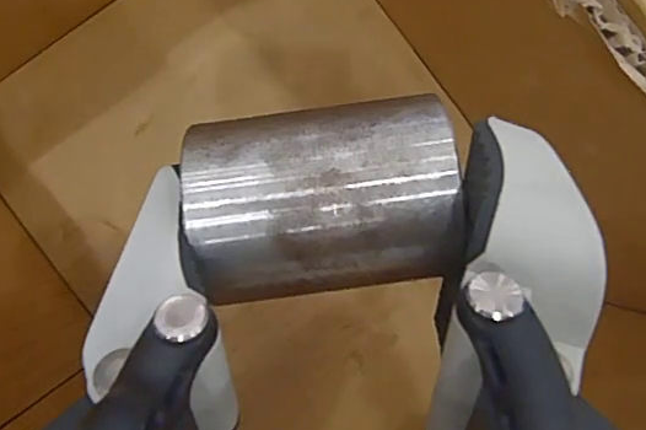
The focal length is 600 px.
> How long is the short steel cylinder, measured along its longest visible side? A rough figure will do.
5 cm.
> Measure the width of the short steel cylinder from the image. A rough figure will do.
3 cm.
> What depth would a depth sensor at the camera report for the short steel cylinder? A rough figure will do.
10 cm.
